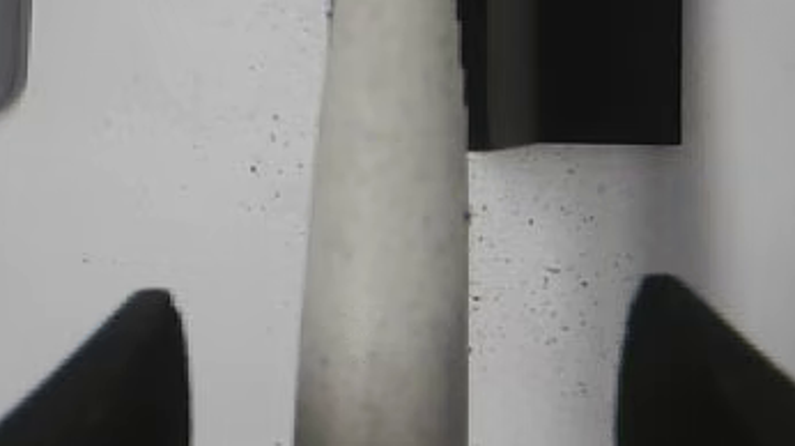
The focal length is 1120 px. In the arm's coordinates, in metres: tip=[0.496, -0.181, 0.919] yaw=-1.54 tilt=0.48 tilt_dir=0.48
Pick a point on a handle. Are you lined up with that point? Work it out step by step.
Handle: pixel (387, 205)
Spot straight below the gripper: (406, 373)
Offset right in the image ≈ 0.000 m
Offset up in the image ≈ 0.019 m
Image right, in the arm's axes = (cos(yaw), sin(yaw)) = (cos(-1.54), sin(-1.54)) = (0.031, -1.000)
Image up, in the arm's axes = (-sin(yaw), cos(yaw)) = (1.000, 0.031)
Move = offset right × image right + offset up × image up = 0.000 × (0.031, -1.000) + 0.019 × (1.000, 0.031) = (0.019, 0.001) m
Target = tip + move = (0.496, -0.181) + (0.019, 0.001) = (0.515, -0.180) m
Distance to move = √(0.019² + 0.001²) = 0.019 m
Lined up (within 0.02 m)? 0.019 < 0.02, so yes
